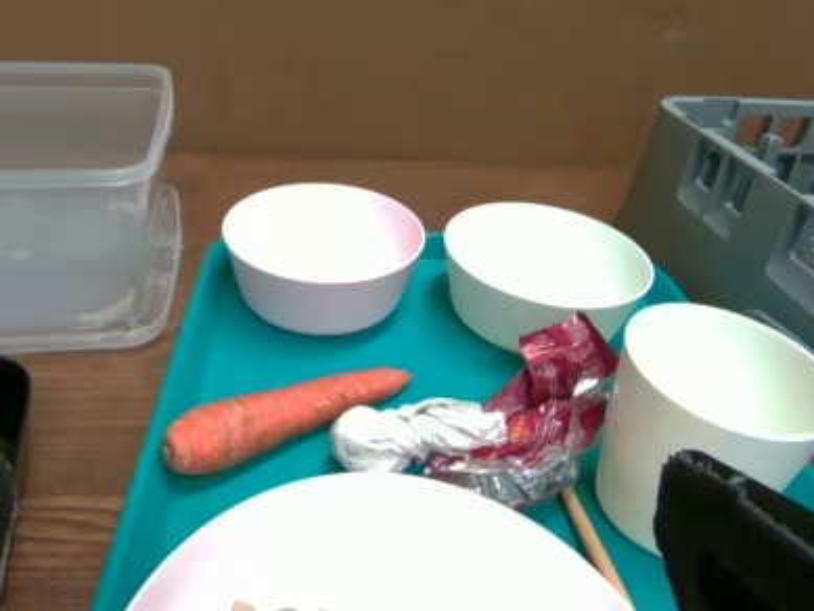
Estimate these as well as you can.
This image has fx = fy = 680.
If a line-scan sensor read this frame column by column starting from the left edge, which would it capture first, the white wrapper or the carrot?
Answer:
the carrot
Which way, right or left, would the carrot travel in the picture if someone kicked it straight at the white wrapper?
Answer:
right
